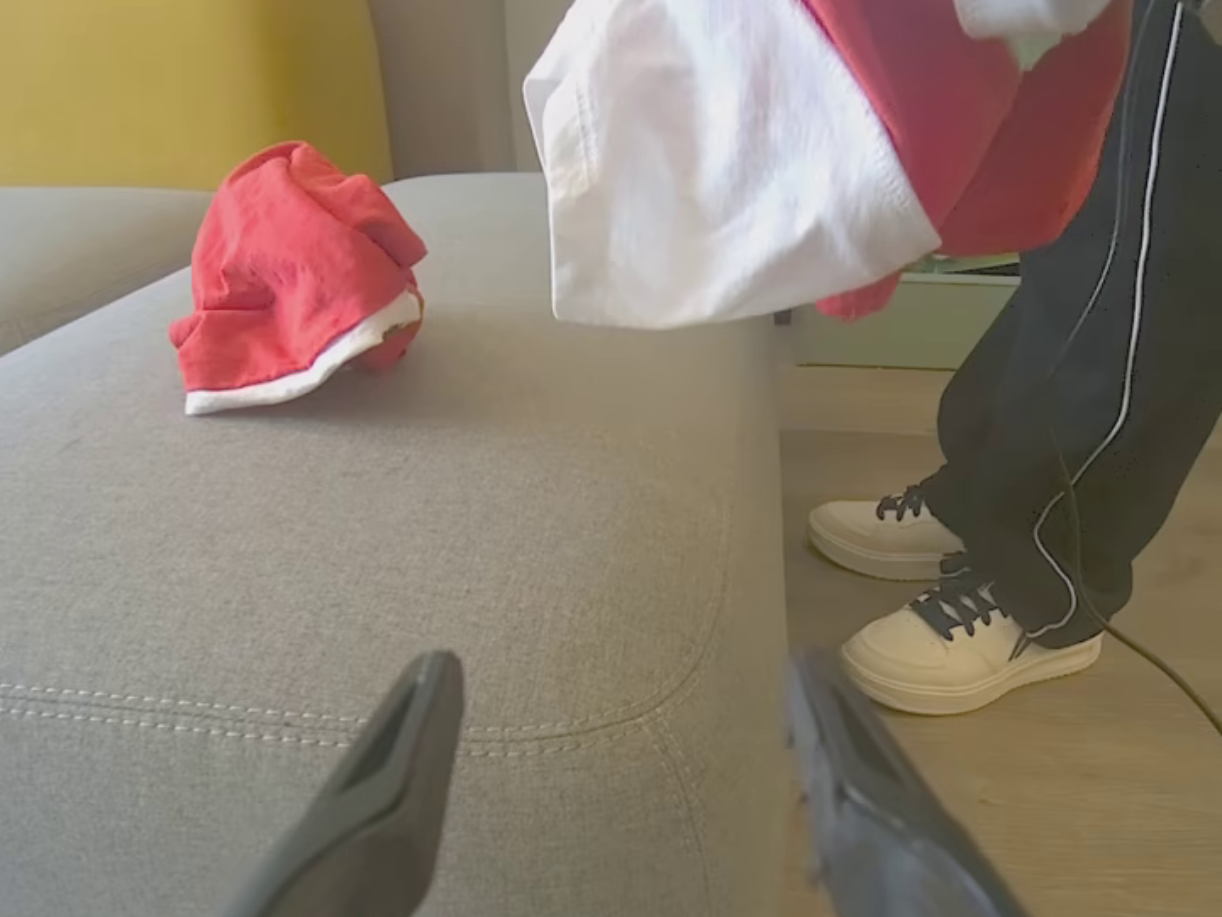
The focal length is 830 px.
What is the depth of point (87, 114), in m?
1.039
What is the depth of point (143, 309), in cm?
56.5
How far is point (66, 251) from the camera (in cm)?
79.4
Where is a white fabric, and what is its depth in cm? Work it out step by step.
Position in the image: (731, 199)
Edges: (543, 170), (879, 124)
Size in the image = √((879 − 543)² + (170 − 124)²) = 339 px
Actual size ≈ 10.1 cm
Depth = focal length × actual size / size in the image = 830 × 10.1 / 339 = 24.7 cm
